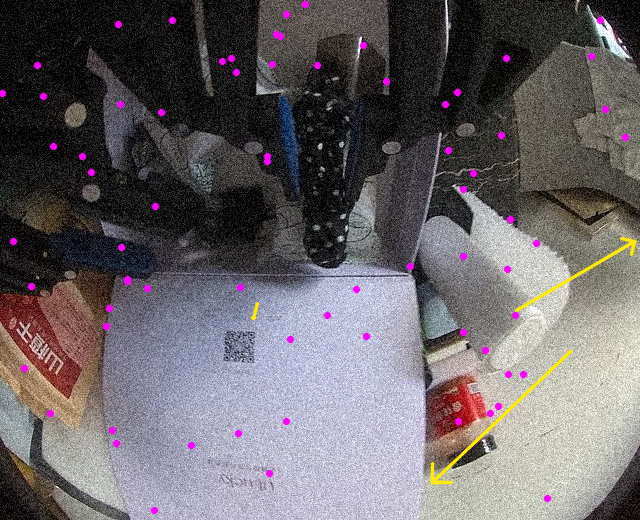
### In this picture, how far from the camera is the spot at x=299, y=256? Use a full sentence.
The spot at x=299, y=256 is at a depth of 17.3 centimetres.

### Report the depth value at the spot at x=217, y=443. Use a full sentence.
The spot at x=217, y=443 sits 11.0 centimetres from the camera.

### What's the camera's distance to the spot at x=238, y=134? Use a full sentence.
The distance from the camera to the spot at x=238, y=134 is 6.9 centimetres.

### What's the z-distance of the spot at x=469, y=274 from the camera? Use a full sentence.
The scene depth at the spot at x=469, y=274 is 15.7 centimetres.

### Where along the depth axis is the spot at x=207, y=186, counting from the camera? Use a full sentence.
The range from the camera to the spot at x=207, y=186 is 16.1 centimetres.

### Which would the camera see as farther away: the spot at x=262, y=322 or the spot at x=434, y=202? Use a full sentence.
Seen from the camera, of the spot at x=262, y=322 and the spot at x=434, y=202 the further one is the spot at x=434, y=202.

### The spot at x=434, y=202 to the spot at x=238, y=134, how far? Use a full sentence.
The distance separating the spot at x=434, y=202 and the spot at x=238, y=134 is roughly 20.0 centimetres.

